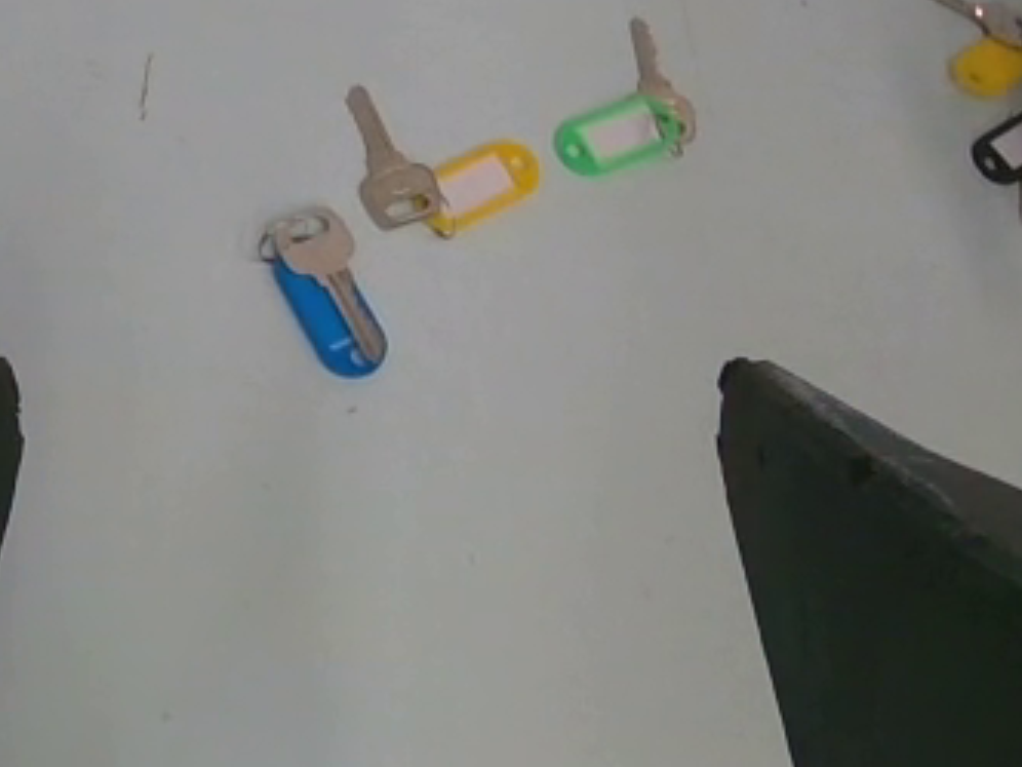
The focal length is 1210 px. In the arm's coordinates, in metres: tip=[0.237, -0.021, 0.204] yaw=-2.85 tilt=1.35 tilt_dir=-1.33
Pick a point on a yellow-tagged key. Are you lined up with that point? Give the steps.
Yellow-tagged key: at (494, 180)
Going straight down, the gripper lands at: (192, 639)
Gap right in the picture: about 0.091 m
Gap up in the picture: about 0.152 m
Picture right, in the arm's axes = (cos(yaw), sin(yaw)) = (cos(-2.85), sin(-2.85)) = (-0.958, -0.287)
Picture up, in the arm's axes = (-sin(yaw), cos(yaw)) = (0.287, -0.958)
Move = gap right * picture right + gap up * picture up = 0.091 * (-0.958, -0.287) + 0.152 * (0.287, -0.958) = (-0.044, -0.172) m
New position = tip + move = (0.237, -0.021) + (-0.044, -0.172) = (0.193, -0.193) m
Length of the move = sqrt((-0.044)^2 + (-0.172)^2) = 0.178 m
Lined up (within 0.02 m)? 0.178 >= 0.02, so no
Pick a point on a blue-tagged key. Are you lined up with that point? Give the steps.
Blue-tagged key: at (309, 244)
Going straight down, the gripper lands at: (192, 639)
Gap right in the picture: about 0.028 m
Gap up in the picture: about 0.120 m
Picture right, in the arm's axes = (cos(yaw), sin(yaw)) = (cos(-2.85), sin(-2.85)) = (-0.958, -0.287)
Picture up, in the arm's axes = (-sin(yaw), cos(yaw)) = (0.287, -0.958)
Move = gap right * picture right + gap up * picture up = 0.028 * (-0.958, -0.287) + 0.120 * (0.287, -0.958) = (0.008, -0.123) m
New position = tip + move = (0.237, -0.021) + (0.008, -0.123) = (0.245, -0.144) m
Length of the move = sqrt(0.008^2 + (-0.123)^2) = 0.123 m
Lined up (within 0.02 m)? 0.123 >= 0.02, so no
